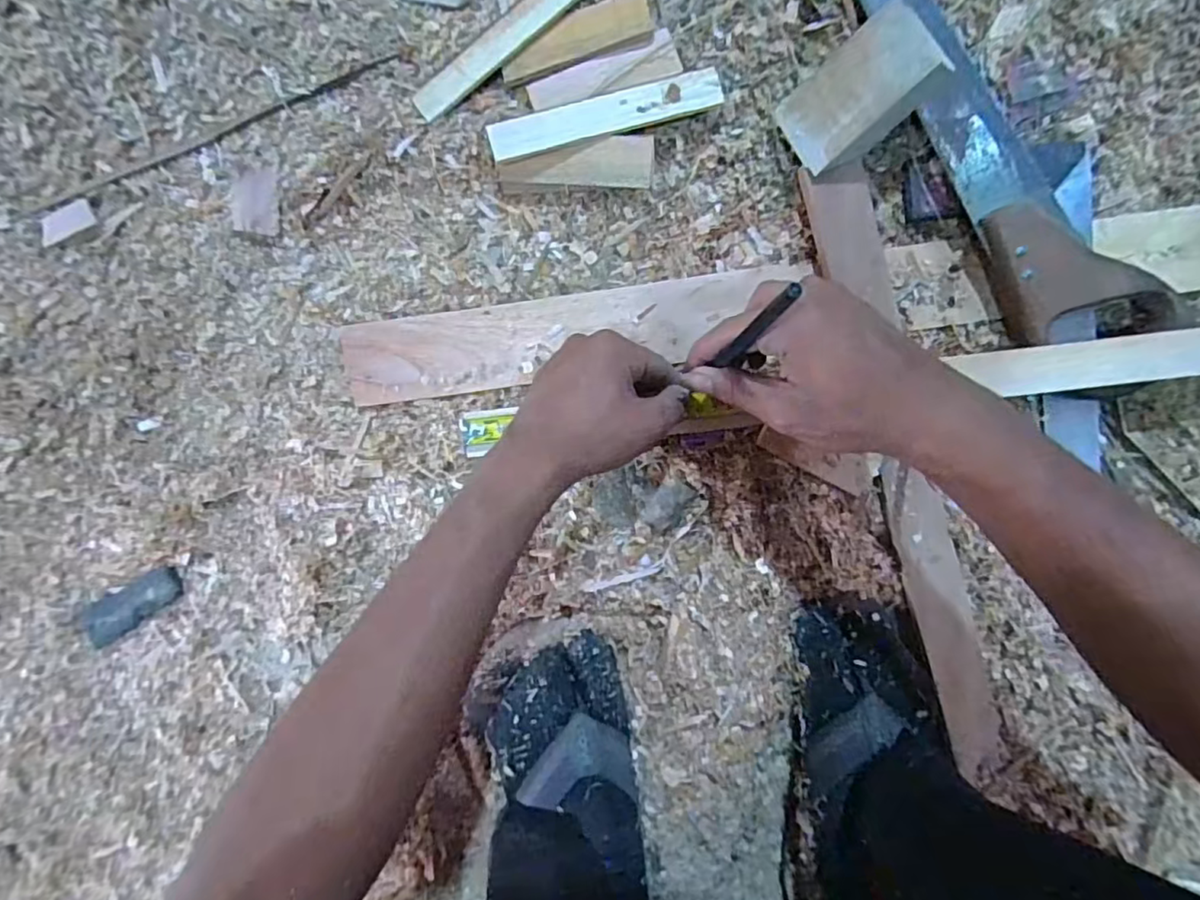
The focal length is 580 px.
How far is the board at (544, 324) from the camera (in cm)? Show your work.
Endpoints: (339, 342), (803, 276)
Physical span ≈ 32.6 cm
Span in the image = sqrt((803 - 339)^2 + (342 - 276)^2) = 469 px
Distance = focal length * physical span / span in the image = 580 * 32.6 / 469 = 40.3 cm
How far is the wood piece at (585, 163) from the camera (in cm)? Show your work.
Endpoints: (496, 166), (654, 163)
Physical span ≈ 10.6 cm
Span in the image = sqrt((654 - 496)^2 + (166 - 163)^2) = 158 px
Distance = focal length * physical span / span in the image = 580 * 10.6 / 158 = 38.9 cm
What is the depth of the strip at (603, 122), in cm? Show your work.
Endpoints: (489, 146), (720, 86)
Physical span ≈ 15.4 cm
Span in the image = sqrt((720 - 489)^2 + (146 - 86)^2) = 239 px
Distance = focal length * physical span / span in the image = 580 * 15.4 / 239 = 37.4 cm
